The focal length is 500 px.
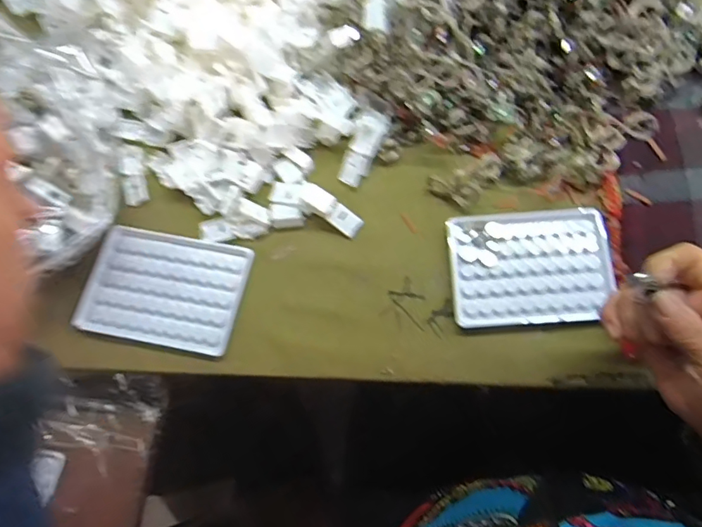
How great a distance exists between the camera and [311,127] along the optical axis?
465 millimetres

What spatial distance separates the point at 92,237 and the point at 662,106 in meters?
0.494

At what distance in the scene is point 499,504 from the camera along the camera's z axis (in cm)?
43.9

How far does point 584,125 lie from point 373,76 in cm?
19.4

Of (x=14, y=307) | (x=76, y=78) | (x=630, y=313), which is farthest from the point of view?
(x=76, y=78)

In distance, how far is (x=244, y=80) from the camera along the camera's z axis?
1.463 ft

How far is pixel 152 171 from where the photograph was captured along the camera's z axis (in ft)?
1.557

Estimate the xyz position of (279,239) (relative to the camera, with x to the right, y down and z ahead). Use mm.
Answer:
(-62, -21, 447)

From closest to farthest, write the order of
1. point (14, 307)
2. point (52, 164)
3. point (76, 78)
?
1. point (14, 307)
2. point (52, 164)
3. point (76, 78)

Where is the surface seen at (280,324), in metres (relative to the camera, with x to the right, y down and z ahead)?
(-0.058, 0.051, 0.426)

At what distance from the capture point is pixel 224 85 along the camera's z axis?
447 millimetres

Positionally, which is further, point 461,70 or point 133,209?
point 133,209

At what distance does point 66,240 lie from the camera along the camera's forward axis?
402 millimetres

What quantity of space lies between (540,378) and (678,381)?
11.0cm

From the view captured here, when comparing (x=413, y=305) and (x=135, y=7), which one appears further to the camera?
(x=135, y=7)

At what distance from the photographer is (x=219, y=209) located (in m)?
0.449

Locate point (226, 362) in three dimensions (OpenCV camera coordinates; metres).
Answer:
(-0.099, 0.080, 0.413)

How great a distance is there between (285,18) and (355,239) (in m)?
0.203

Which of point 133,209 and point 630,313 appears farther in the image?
point 133,209

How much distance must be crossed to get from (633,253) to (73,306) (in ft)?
1.545

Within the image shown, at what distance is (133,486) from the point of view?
0.444m

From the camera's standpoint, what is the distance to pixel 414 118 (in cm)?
45.8

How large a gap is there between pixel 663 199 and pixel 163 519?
0.641 m
